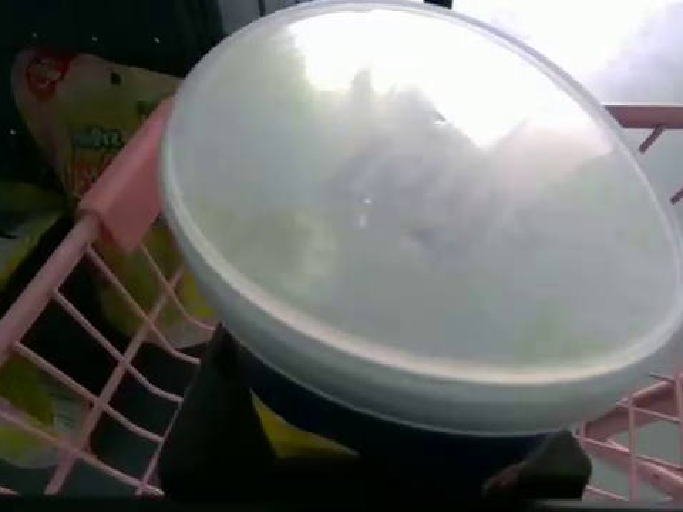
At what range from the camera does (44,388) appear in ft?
0.91

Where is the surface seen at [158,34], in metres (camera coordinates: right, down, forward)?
(-0.112, -0.136, 0.278)

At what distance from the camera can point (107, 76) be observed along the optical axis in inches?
10.91

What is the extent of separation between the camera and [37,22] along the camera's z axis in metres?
0.29

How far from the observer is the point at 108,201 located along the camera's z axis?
0.558 ft

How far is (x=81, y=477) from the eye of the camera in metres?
0.31

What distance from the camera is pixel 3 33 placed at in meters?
0.31

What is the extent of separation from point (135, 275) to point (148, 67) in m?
0.14

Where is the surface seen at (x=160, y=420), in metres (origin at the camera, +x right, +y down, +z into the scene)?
(-0.138, 0.125, 0.342)

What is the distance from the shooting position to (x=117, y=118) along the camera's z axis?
27.5 centimetres

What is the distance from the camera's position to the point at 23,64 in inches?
11.58

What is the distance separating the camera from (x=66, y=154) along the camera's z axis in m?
0.30

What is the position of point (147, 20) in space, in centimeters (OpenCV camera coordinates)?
(-11.7, -14.2, 27.2)
